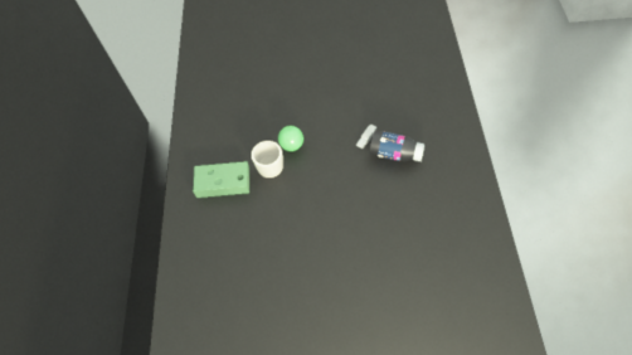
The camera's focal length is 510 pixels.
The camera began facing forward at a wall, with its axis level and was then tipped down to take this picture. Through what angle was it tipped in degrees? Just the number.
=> 61
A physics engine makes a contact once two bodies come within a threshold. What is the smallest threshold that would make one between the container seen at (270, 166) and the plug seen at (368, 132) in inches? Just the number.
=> 5
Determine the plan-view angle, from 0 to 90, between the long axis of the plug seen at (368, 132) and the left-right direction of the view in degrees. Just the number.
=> 56
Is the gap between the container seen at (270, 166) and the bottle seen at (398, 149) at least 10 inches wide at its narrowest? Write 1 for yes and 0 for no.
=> 0
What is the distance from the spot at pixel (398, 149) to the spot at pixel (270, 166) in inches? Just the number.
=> 8
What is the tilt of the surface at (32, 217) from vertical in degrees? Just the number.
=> 0
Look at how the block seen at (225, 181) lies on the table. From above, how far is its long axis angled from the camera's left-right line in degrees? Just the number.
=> 4
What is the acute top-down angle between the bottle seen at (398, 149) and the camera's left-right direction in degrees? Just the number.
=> 16
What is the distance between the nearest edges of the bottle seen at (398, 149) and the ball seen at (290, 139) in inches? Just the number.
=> 5
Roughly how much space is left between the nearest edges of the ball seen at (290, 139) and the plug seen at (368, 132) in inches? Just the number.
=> 4
